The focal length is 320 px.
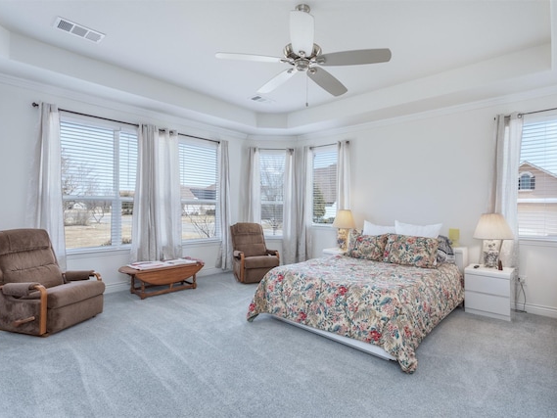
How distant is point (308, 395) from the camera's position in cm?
208

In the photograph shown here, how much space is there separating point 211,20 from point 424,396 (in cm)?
345

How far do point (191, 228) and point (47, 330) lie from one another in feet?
8.97

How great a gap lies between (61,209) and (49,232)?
11.8 inches

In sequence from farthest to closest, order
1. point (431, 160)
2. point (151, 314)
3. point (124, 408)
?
point (431, 160)
point (151, 314)
point (124, 408)

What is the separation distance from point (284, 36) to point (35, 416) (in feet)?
11.4

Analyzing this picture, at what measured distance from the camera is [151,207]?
4.79 m

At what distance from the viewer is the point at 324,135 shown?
19.3ft

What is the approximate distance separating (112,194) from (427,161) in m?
4.60

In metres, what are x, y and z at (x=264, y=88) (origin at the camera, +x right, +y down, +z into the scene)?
(-0.14, -1.22, 3.21)

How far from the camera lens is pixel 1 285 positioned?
307 cm

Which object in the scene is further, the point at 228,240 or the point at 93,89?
the point at 228,240

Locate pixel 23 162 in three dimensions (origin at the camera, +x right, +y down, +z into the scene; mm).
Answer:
(-3011, -545, 3805)

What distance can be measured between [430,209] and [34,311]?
4835 mm

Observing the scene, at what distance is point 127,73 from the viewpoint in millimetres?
4060

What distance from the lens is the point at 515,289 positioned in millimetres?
3814

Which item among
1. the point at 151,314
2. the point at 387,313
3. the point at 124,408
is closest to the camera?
the point at 124,408

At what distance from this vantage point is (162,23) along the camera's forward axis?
2.97m

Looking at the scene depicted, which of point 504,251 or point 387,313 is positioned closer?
point 387,313

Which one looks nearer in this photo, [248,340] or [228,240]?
[248,340]

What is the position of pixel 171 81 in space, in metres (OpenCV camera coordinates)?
(-1.47, -1.76, 4.39)

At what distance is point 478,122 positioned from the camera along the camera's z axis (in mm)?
4118

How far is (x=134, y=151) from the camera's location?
4764 mm
